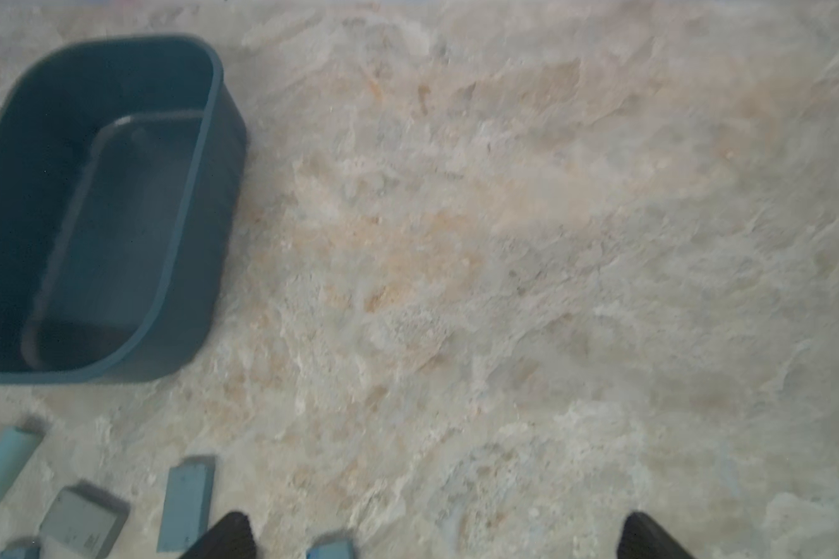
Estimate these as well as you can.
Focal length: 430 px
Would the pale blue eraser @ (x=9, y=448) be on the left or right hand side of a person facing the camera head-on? Right.
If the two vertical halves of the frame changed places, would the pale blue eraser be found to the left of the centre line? No.
